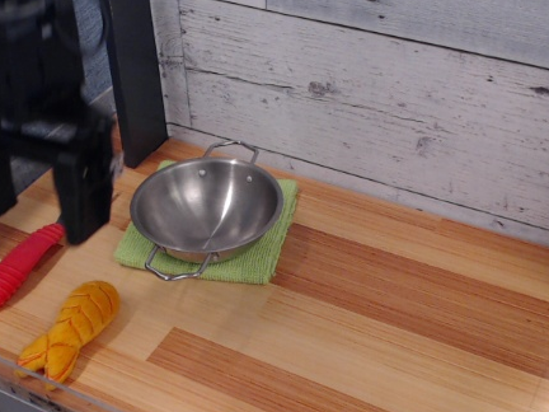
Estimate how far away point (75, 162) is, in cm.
33.8
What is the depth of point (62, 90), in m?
0.356
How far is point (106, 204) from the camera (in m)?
0.377
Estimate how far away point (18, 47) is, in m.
0.322
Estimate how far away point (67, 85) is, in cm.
35.8
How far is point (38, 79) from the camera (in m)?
0.339
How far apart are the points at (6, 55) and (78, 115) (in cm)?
3.7
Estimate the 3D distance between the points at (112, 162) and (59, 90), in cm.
4.4
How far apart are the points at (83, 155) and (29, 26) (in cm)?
5.7
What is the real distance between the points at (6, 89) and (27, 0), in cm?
3.8
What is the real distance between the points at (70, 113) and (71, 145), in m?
0.014
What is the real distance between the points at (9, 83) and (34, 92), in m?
0.012
